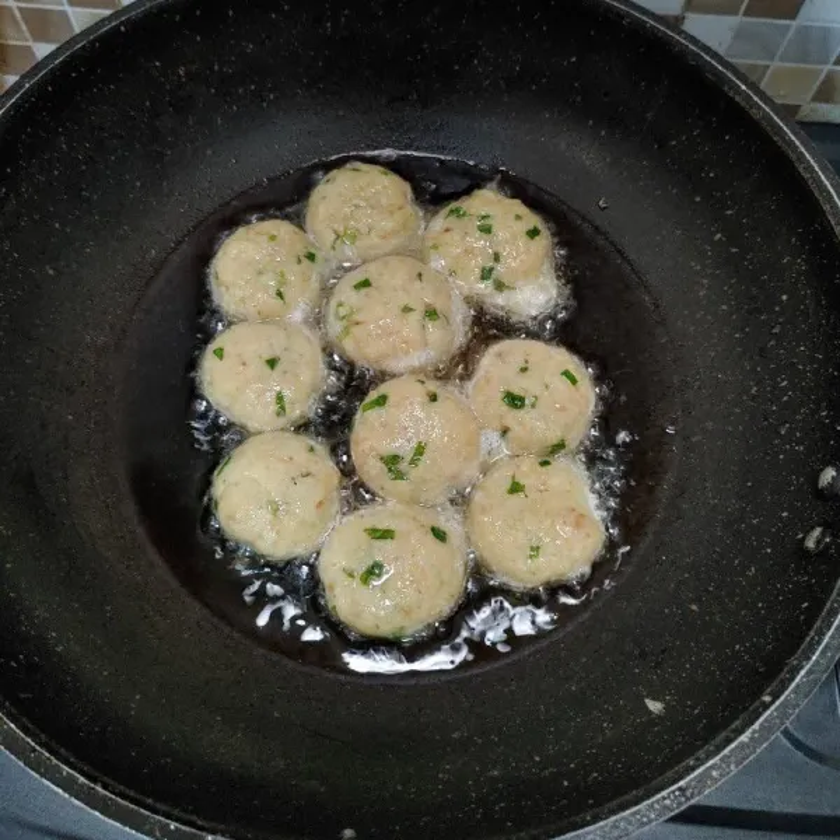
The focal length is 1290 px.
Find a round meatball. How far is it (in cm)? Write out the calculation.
Position in the image: (392, 570)
Edge pixels: (324, 585), (465, 553)
Size in pixels = √((465 - 324)² + (585 - 553)²) = 145 px
Actual size ≈ 4.8 cm
Distance from the camera = focal length · actual size / size in pixels = 1290 · 4.8 / 145 = 42.7 cm
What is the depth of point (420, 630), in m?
0.43
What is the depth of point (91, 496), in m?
0.45
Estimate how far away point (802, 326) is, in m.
0.45
